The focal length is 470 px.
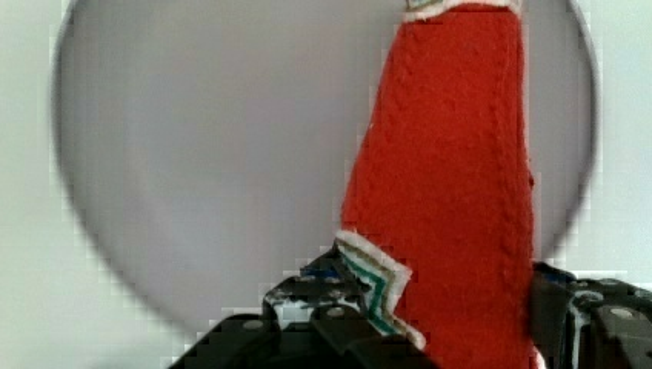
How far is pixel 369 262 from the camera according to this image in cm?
15.5

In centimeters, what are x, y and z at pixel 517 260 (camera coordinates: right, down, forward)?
(5.9, 2.6, 15.4)

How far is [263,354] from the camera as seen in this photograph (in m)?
0.10

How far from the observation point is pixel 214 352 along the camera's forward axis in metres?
0.09

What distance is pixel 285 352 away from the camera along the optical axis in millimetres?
103

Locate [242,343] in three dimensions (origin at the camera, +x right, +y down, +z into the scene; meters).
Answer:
(-0.018, 0.033, 0.097)

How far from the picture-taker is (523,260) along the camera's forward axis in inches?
6.06

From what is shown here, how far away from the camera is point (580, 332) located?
4.59 inches

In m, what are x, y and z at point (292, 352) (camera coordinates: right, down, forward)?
(-0.009, 0.038, 0.104)

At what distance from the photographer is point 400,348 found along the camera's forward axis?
0.09m

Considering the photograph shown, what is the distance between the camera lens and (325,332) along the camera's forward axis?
0.334 ft

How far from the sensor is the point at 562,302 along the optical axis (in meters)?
0.12
